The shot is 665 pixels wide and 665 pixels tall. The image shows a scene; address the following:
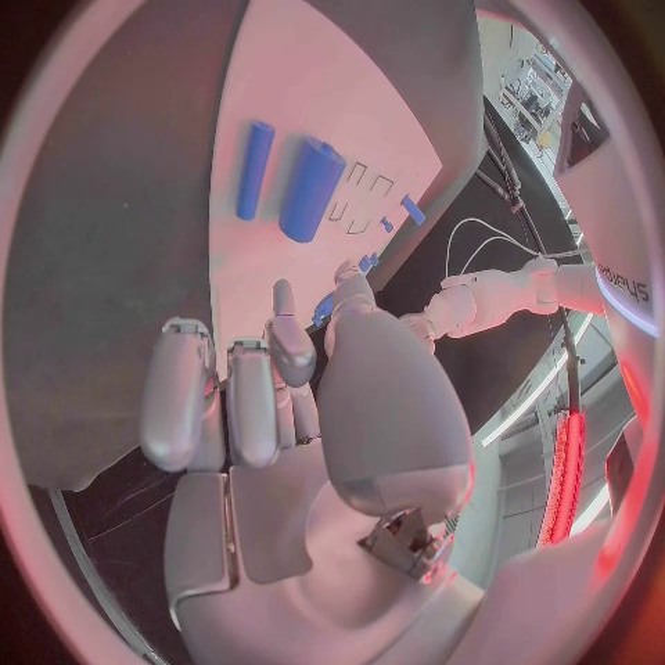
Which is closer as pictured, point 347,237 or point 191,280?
point 191,280

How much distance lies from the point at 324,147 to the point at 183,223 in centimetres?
10.3

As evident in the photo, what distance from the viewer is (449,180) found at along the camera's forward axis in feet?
1.16

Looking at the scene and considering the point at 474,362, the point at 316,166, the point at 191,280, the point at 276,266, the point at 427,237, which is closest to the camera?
the point at 316,166

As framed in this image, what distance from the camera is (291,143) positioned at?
99 mm

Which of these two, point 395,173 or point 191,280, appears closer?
point 191,280

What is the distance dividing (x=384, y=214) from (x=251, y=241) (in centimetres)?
21.0

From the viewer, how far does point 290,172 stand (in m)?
0.12

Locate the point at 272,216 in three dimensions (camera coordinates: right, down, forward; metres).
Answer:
(-0.044, -0.075, 0.138)

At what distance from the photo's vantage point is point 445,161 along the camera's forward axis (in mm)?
259

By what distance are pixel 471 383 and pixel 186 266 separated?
125.6cm

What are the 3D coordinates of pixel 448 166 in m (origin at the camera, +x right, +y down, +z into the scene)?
(0.256, -0.279, 0.284)

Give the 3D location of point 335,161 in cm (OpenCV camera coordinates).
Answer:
(0.6, -8.8, 10.1)

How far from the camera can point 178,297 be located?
128 mm

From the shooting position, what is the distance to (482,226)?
1.739ft

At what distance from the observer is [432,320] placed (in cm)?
36.3

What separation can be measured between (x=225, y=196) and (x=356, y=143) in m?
0.11

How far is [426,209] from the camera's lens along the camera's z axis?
0.40 m

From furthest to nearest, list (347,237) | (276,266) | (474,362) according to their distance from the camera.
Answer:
(474,362)
(347,237)
(276,266)

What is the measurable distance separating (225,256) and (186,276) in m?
0.03

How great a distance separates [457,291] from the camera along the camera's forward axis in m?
0.34

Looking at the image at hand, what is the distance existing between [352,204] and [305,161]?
0.279 feet

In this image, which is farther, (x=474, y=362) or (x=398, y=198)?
(x=474, y=362)
